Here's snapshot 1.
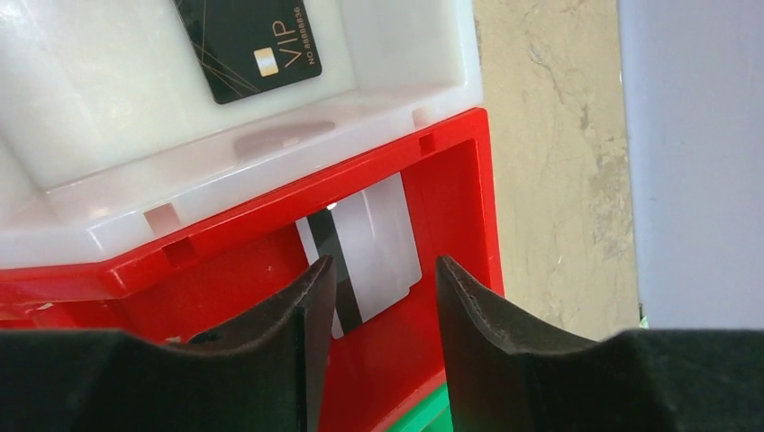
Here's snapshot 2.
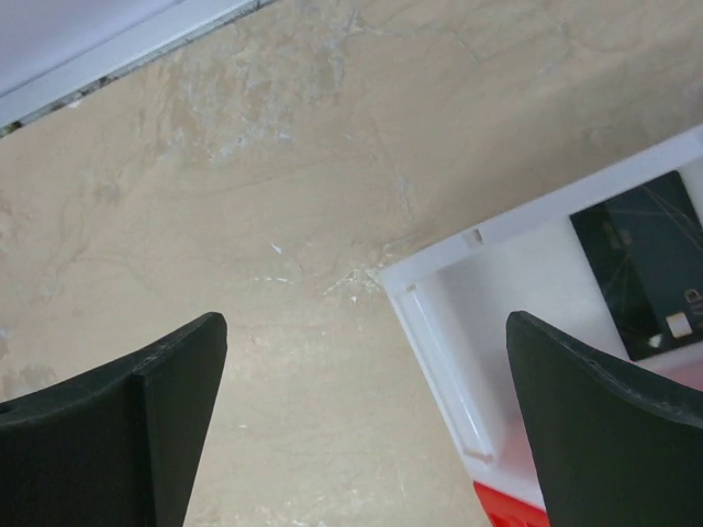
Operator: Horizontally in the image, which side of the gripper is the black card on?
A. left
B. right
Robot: B
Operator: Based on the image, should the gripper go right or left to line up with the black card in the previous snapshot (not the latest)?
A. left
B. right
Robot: A
